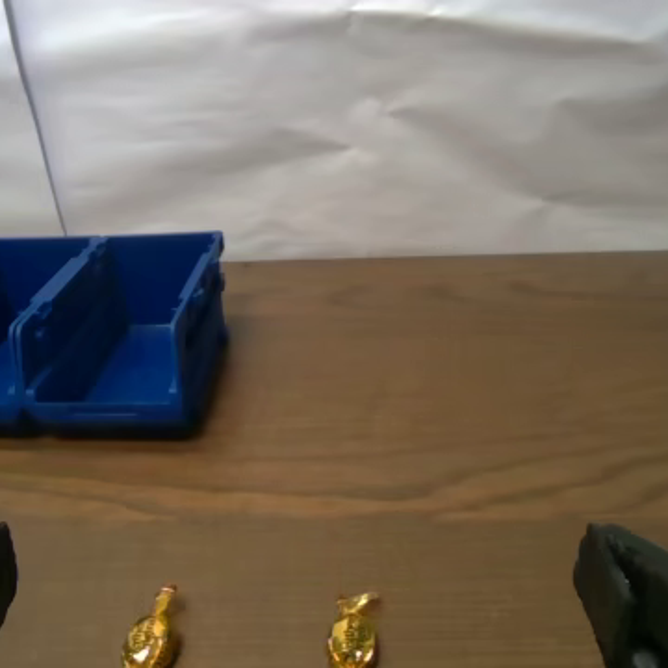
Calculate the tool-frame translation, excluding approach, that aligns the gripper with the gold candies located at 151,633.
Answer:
Left by 6.6 cm, down by 15.7 cm.
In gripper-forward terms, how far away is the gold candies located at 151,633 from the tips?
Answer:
9.2 cm.
